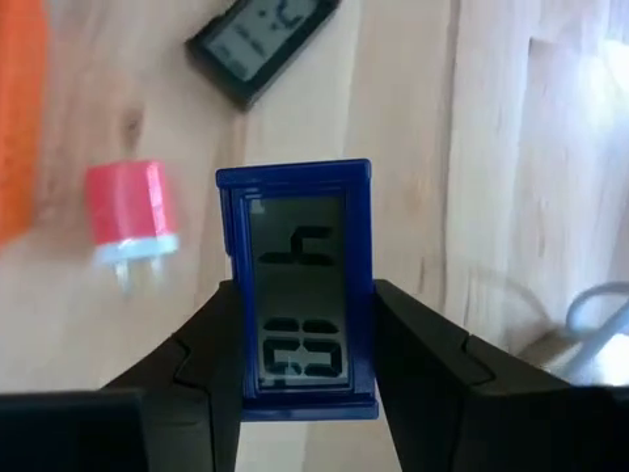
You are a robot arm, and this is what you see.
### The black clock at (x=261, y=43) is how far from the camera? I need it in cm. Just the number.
18.2

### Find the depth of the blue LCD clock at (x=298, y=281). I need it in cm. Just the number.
10.4

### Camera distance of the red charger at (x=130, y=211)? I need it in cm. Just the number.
15.4

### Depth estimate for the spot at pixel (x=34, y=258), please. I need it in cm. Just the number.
16.9

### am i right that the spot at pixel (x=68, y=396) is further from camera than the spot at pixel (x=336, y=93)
no

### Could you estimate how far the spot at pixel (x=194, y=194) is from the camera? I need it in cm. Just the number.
18.8

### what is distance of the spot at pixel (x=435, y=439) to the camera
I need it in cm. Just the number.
7.1

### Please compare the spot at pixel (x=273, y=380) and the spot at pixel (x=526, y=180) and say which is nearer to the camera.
spot at pixel (x=273, y=380)

